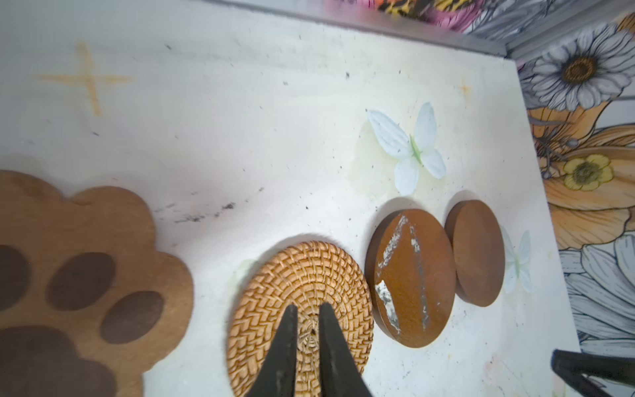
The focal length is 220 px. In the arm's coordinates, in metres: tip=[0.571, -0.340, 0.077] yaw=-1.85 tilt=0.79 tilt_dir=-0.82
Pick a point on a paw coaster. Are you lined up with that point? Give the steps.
Paw coaster: pixel (96, 295)
Going straight down, the gripper lands at: (269, 294)
Gap right in the picture ≈ -0.081 m
Gap up in the picture ≈ 0.008 m
Picture right, in the arm's axes = (cos(yaw), sin(yaw)) = (cos(-1.85), sin(-1.85)) = (-0.276, -0.961)
Picture up, in the arm's axes = (-sin(yaw), cos(yaw)) = (0.961, -0.276)
Move = gap right * picture right + gap up * picture up = -0.081 * (-0.276, -0.961) + 0.008 * (0.961, -0.276) = (0.030, 0.076) m
New position = tip + move = (0.571, -0.340) + (0.030, 0.076) = (0.601, -0.264) m
Distance to move = sqrt(0.030^2 + 0.076^2) = 0.082 m
Lined up (within 0.02 m)? 0.082 >= 0.02, so no
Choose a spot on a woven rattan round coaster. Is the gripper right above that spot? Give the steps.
Woven rattan round coaster: pixel (312, 275)
Going straight down, the gripper lands at: (269, 294)
Gap right in the picture ≈ 0.030 m
Gap up in the picture ≈ 0.009 m
Picture right, in the arm's axes = (cos(yaw), sin(yaw)) = (cos(-1.85), sin(-1.85)) = (-0.276, -0.961)
Picture up, in the arm's axes = (-sin(yaw), cos(yaw)) = (0.961, -0.276)
Move = gap right * picture right + gap up * picture up = 0.030 * (-0.276, -0.961) + 0.009 * (0.961, -0.276) = (0.000, -0.031) m
New position = tip + move = (0.571, -0.340) + (0.000, -0.031) = (0.571, -0.371) m
Distance to move = sqrt(0.000^2 + (-0.031)^2) = 0.031 m
Lined up (within 0.02 m)? 0.031 >= 0.02, so no
